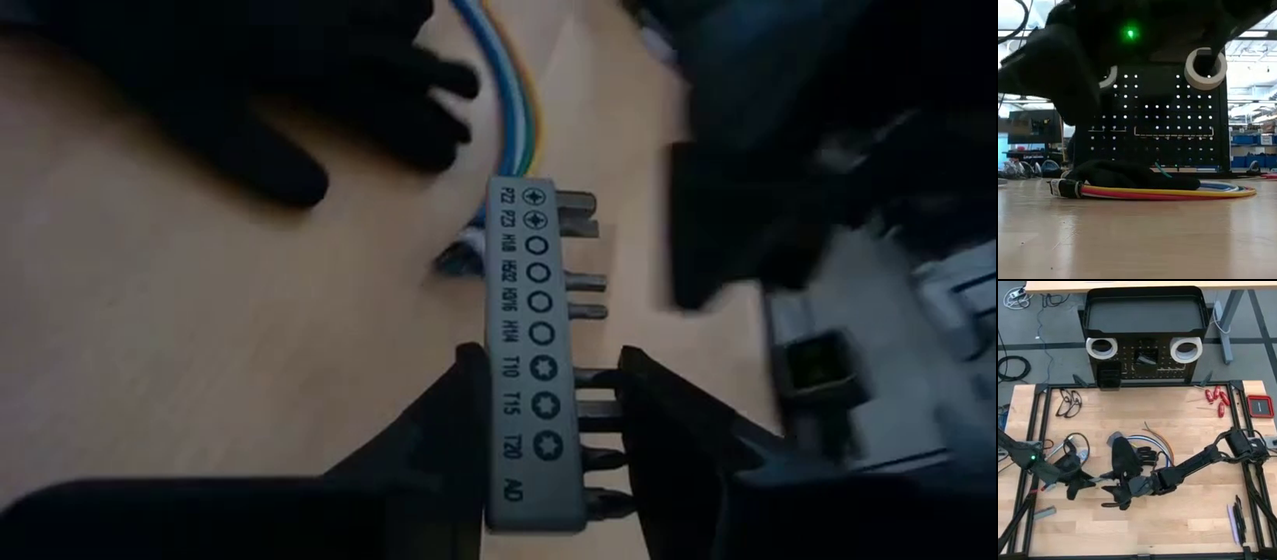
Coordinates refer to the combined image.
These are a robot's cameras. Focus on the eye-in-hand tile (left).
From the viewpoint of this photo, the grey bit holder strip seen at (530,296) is 0.106 m away.
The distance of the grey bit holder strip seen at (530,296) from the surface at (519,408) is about 0.024 m.
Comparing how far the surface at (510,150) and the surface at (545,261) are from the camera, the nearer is the surface at (545,261).
